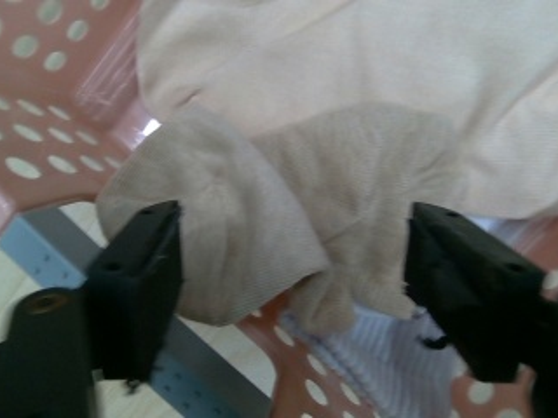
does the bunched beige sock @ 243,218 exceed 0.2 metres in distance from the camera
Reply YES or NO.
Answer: NO
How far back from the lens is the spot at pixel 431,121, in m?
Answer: 0.136
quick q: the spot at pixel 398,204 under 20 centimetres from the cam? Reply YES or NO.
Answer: YES
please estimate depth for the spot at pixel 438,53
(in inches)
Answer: 5.3
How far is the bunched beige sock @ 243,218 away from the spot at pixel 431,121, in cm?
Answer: 7.5
